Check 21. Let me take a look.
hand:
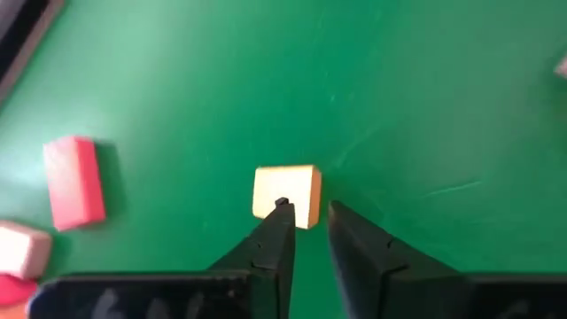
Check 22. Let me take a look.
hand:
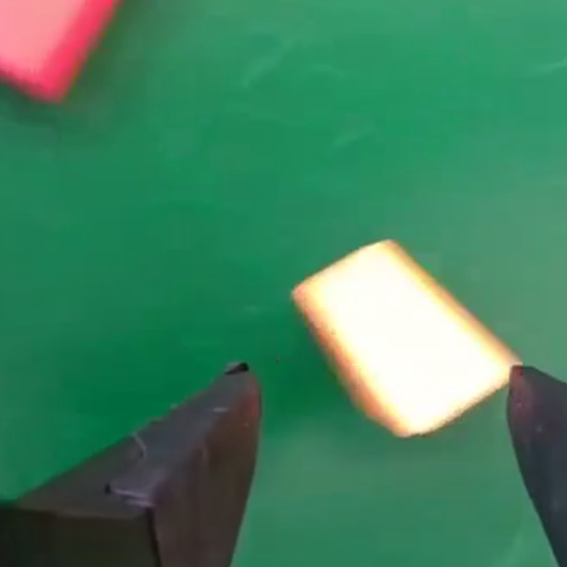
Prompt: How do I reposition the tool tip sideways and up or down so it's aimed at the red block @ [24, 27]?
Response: 97 mm to the left; 72 mm up

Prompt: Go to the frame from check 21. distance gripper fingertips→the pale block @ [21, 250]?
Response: about 244 mm

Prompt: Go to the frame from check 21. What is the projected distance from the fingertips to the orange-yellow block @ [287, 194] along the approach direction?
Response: about 50 mm

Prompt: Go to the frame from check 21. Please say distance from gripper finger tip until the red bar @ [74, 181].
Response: about 195 mm

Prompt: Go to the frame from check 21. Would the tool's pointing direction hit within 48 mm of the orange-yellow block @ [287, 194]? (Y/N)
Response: Y

